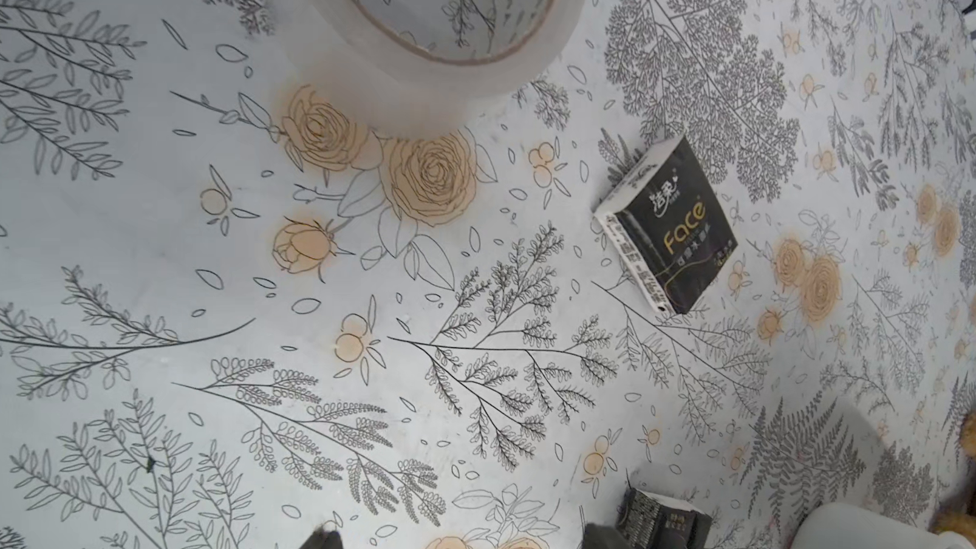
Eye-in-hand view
With pixel columns counted from the left edge, is the centre column minus the angled packet near column 668, row 224's column negative or positive?
negative

If a horizontal line sweeps up the photo from its bottom edge, which would it touch first, the half-hidden packet near column 664, row 538 or the angled packet near column 668, row 224?
the half-hidden packet

